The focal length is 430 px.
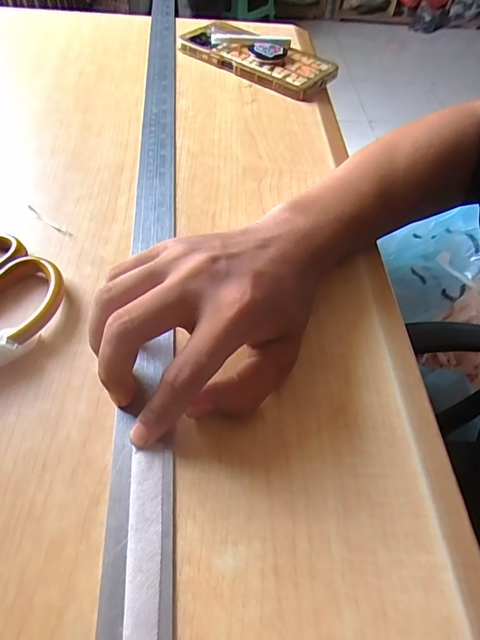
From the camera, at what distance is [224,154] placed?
0.373 metres

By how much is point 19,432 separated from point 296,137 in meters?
0.333

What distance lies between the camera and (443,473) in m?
0.223

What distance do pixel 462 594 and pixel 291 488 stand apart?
0.278 ft

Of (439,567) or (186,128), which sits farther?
(186,128)

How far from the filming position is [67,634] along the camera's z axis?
0.173 m

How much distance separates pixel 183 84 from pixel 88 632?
454mm

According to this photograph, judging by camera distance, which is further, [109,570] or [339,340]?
[339,340]

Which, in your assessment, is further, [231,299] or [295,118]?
[295,118]

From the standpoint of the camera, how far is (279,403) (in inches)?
9.31

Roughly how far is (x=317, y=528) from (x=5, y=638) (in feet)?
0.435

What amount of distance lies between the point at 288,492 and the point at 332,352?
0.088 metres

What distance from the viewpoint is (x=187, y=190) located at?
0.344m

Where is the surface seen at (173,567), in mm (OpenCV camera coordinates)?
(-29, 107, 189)

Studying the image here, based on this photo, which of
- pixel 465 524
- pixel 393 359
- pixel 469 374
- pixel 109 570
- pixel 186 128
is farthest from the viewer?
pixel 469 374

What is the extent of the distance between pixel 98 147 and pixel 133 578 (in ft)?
1.072

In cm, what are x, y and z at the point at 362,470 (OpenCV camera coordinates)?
(6.2, 7.6, 21.8)

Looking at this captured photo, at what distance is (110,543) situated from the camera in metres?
0.193

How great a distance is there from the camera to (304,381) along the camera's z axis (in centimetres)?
24.8

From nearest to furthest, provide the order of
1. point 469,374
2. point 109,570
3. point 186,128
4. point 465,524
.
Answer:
1. point 109,570
2. point 465,524
3. point 186,128
4. point 469,374

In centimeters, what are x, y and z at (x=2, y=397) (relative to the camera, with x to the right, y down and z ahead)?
(-12.4, 4.0, 23.0)

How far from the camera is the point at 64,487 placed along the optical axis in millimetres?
206

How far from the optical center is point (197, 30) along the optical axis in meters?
0.498
